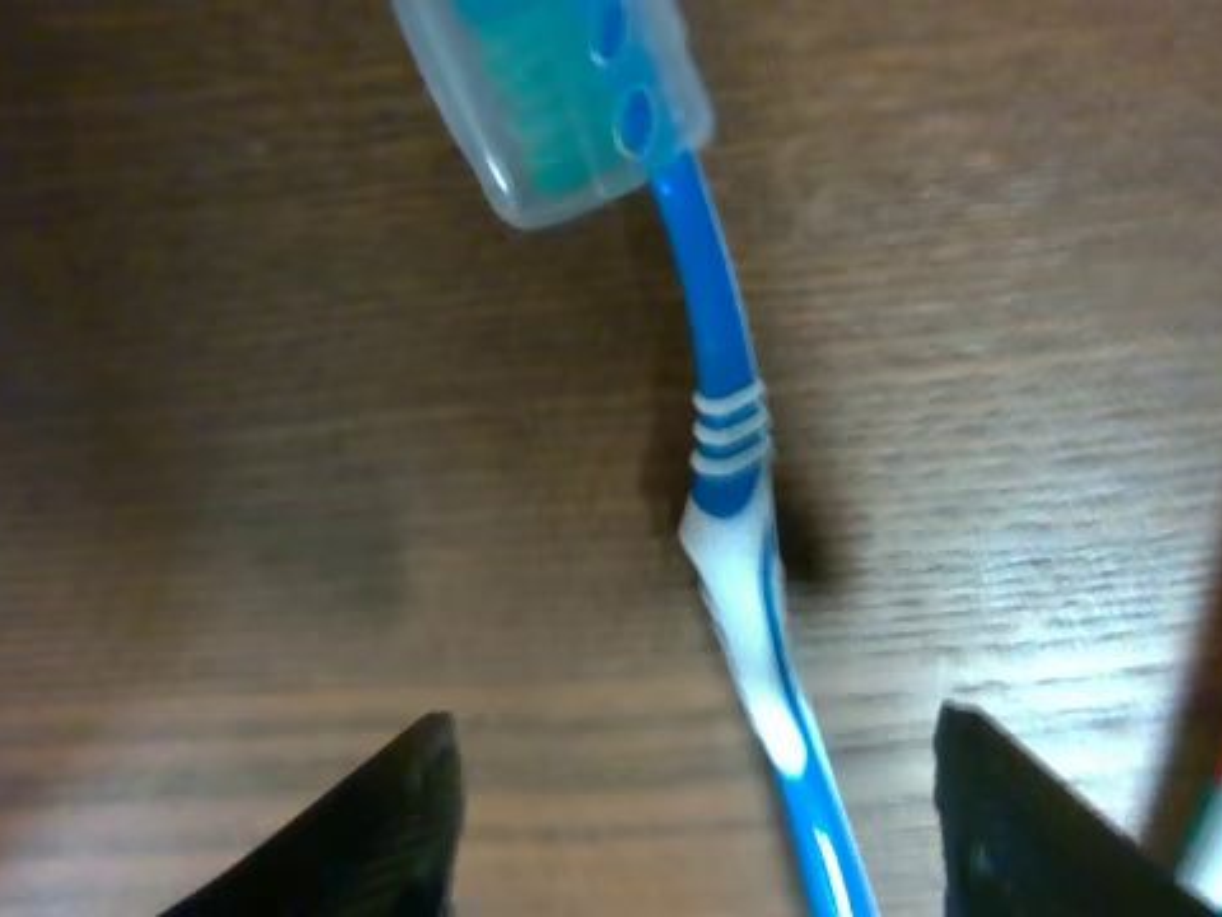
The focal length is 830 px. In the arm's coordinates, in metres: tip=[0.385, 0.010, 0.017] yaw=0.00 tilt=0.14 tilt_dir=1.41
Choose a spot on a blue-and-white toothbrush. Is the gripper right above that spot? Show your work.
Blue-and-white toothbrush: pixel (563, 80)
Spot straight below the gripper: (673, 653)
Error right in the picture: about -0.012 m
Error up in the picture: about 0.074 m
Picture right, in the arm's axes = (cos(yaw), sin(yaw)) = (cos(0.00), sin(0.00)) = (1.000, 0.000)
Picture up, in the arm's axes = (-sin(yaw), cos(yaw)) = (0.000, 1.000)
Move = error right * picture right + error up * picture up = -0.012 * (1.000, 0.000) + 0.074 * (0.000, 1.000) = (-0.012, 0.074) m
Goal = tip + move = (0.385, 0.010) + (-0.012, 0.074) = (0.373, 0.084) m
Distance to move = sqrt((-0.012)^2 + 0.074^2) = 0.075 m
Lined up (within 0.02 m)? 0.075 >= 0.02, so no
